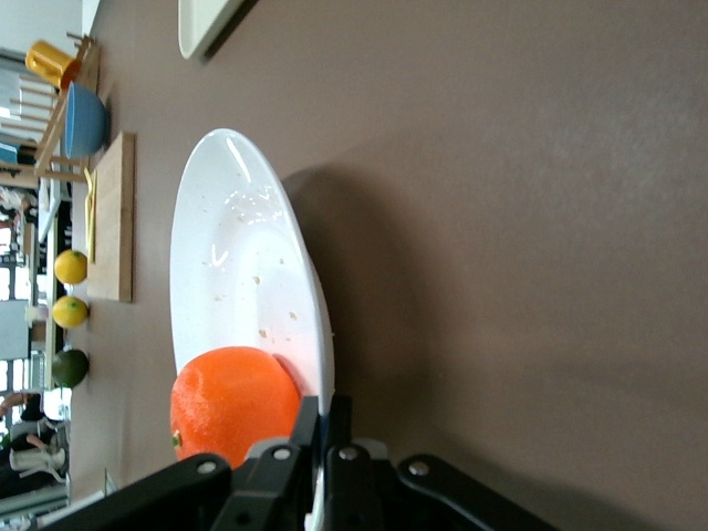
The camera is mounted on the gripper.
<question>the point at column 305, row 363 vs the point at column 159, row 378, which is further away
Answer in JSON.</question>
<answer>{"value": "point at column 159, row 378"}</answer>
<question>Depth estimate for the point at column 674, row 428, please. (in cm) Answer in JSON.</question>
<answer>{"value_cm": 10.8}</answer>
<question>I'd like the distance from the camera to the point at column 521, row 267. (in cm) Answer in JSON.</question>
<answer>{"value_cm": 14.2}</answer>
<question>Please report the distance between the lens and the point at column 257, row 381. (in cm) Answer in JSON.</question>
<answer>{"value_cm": 19.6}</answer>
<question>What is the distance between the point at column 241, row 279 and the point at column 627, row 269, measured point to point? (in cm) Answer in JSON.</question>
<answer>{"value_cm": 21.6}</answer>
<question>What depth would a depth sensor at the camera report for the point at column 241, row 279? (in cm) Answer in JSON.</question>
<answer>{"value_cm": 27.5}</answer>
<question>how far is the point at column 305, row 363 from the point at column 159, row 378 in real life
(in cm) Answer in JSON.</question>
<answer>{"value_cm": 34.0}</answer>
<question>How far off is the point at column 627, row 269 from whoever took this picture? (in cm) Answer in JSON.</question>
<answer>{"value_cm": 11.8}</answer>
